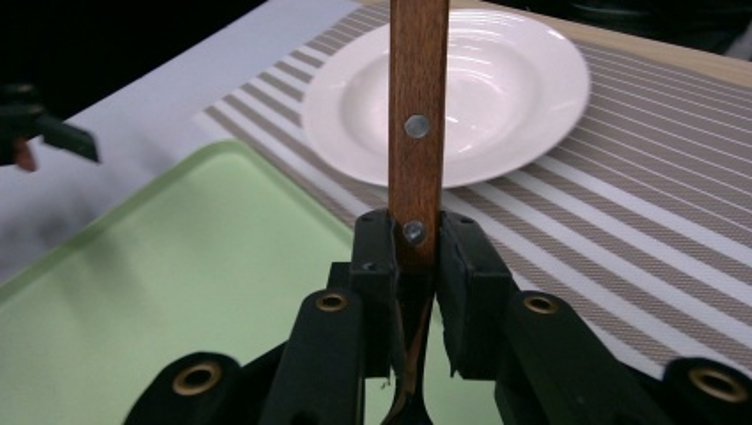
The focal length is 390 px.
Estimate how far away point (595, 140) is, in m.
0.272
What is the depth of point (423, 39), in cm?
8.0
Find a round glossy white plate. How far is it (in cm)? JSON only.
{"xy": [518, 75], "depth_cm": 30.3}
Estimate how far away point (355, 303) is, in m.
0.067
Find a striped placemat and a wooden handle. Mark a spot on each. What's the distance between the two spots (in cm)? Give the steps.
Striped placemat: at (618, 222), depth: about 23.1 cm
Wooden handle: at (419, 23), depth: about 8.0 cm
Gap across the image: about 14.5 cm
Depth gap = 23.1 - 8.0 = 15.1 cm
Straight-line distance = sqrt(gap across the image^2 + depth gap^2) = sqrt(14.5^2 + 15.1^2) = 20.9 cm
